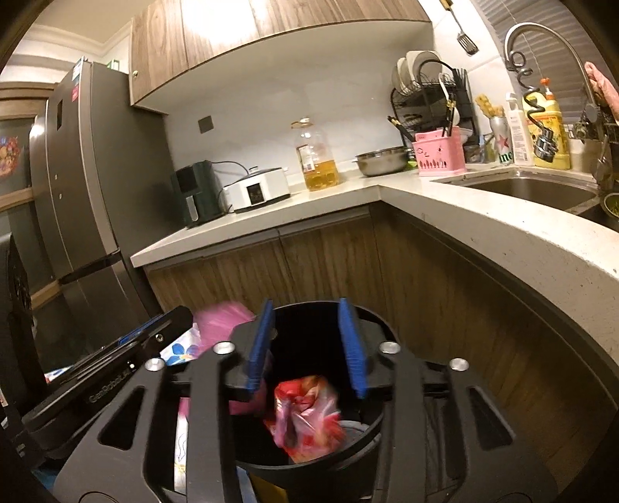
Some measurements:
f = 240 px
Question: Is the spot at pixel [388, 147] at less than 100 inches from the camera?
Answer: Yes.

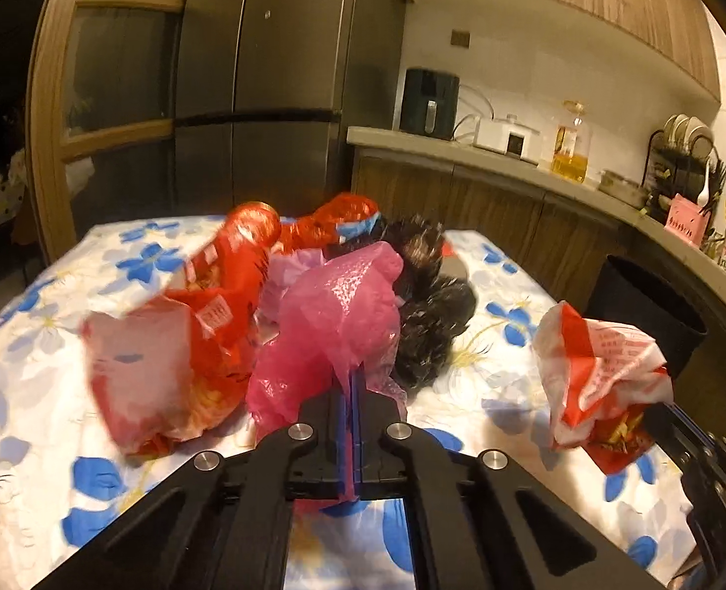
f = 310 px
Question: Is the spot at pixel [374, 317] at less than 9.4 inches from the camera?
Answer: Yes.

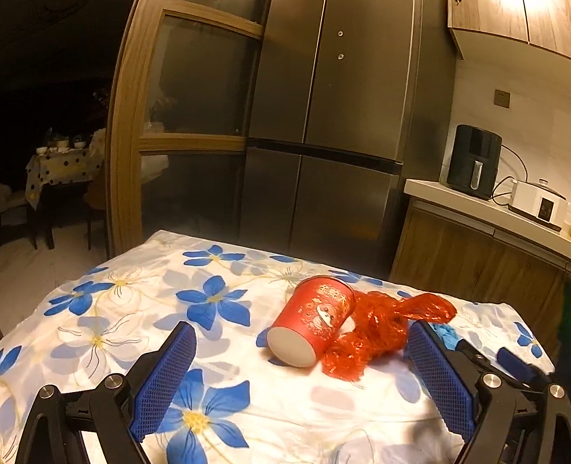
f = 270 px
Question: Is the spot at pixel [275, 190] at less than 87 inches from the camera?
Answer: Yes.

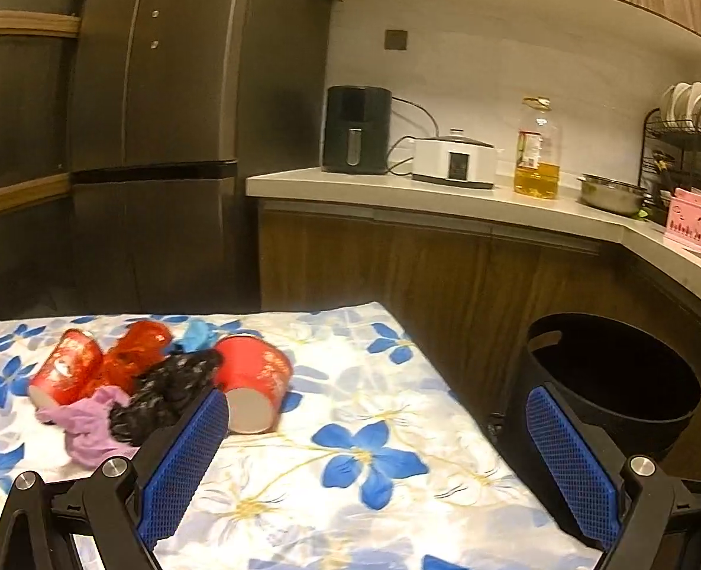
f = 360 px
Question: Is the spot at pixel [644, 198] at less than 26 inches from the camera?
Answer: No.

